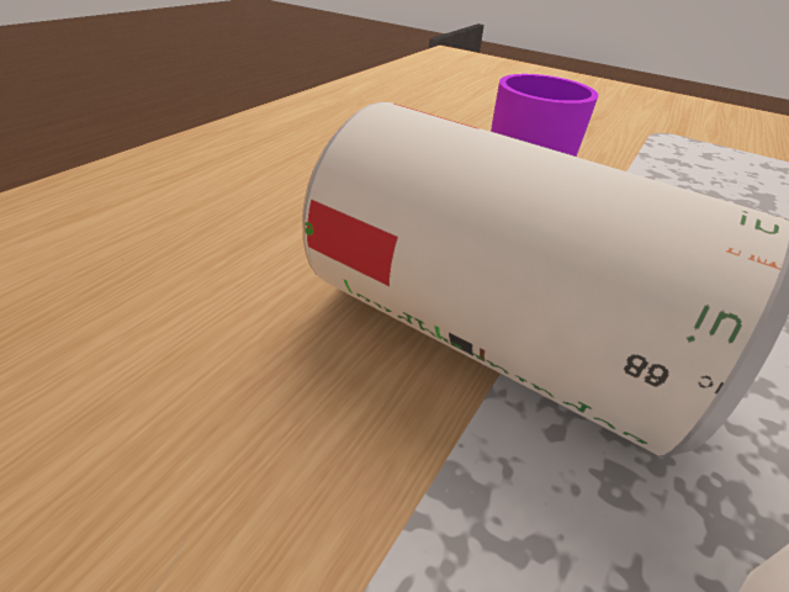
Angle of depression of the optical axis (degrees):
39 deg
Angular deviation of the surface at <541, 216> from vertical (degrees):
53 deg
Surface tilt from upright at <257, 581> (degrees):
90 deg
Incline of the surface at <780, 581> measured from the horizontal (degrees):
77 deg
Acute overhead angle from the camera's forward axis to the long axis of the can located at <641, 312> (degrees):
58 deg
